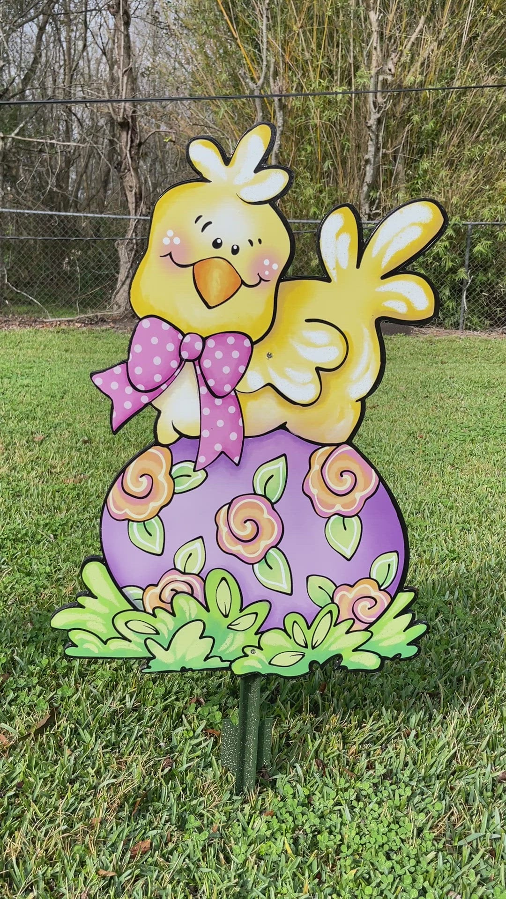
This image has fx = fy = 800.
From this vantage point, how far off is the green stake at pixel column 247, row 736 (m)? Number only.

1.22

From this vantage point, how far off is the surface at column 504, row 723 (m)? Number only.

1.37

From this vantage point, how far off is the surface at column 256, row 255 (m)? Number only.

1.09

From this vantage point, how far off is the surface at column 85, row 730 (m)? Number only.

1.32

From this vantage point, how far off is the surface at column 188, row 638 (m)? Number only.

1.18

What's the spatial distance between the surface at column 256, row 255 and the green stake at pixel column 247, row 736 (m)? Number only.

0.71

